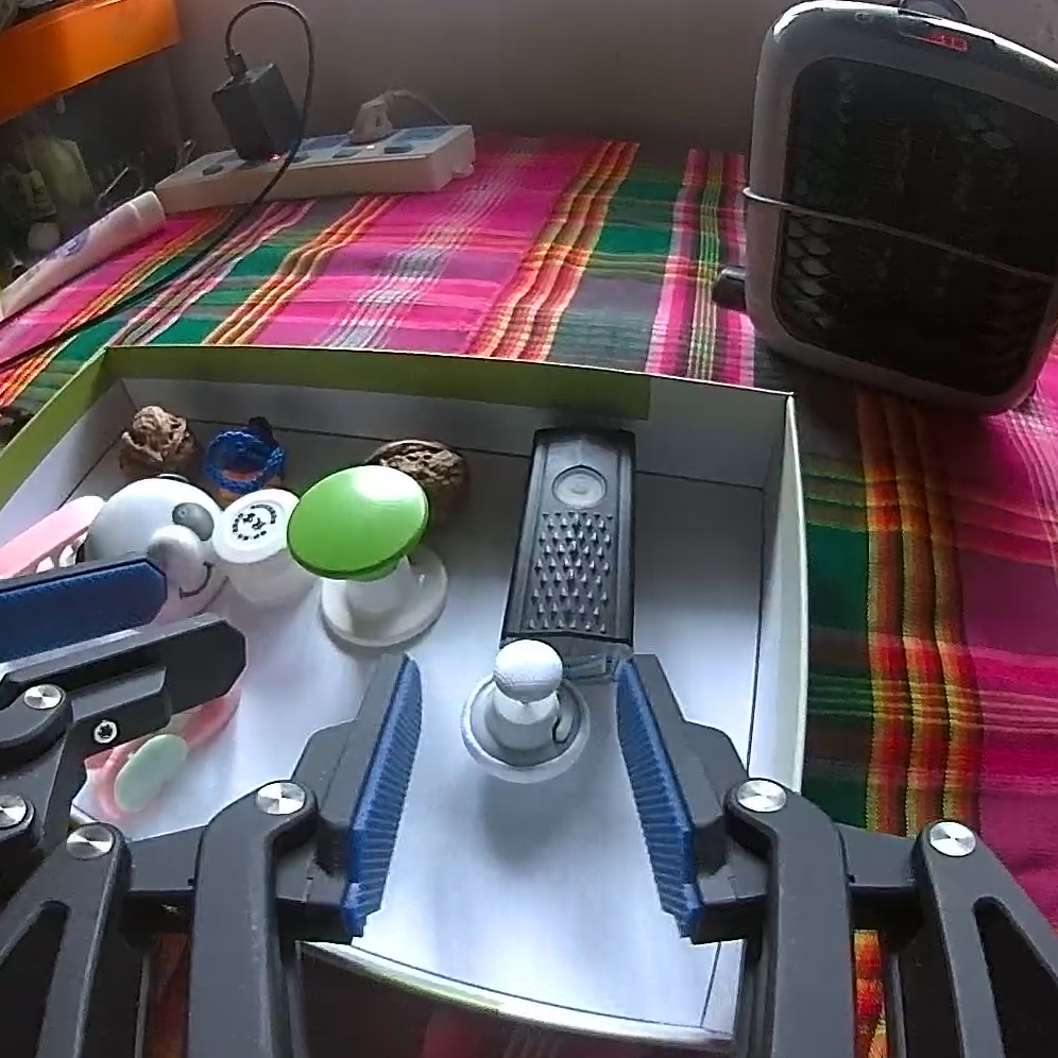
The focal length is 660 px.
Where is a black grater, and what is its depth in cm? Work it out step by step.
Pixel: (573, 539)
Opposite edges: (516, 553), (631, 553)
Apparent size = 631 - 516 = 115 px
Real size ~ 2.5 cm
Distance from the camera = focal length * real size / apparent size = 660 * 2.5 / 115 = 14.3 cm
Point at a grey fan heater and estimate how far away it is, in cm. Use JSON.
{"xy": [920, 223], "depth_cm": 15.5}
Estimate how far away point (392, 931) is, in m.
0.109
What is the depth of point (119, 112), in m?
0.441
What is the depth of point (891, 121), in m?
0.141
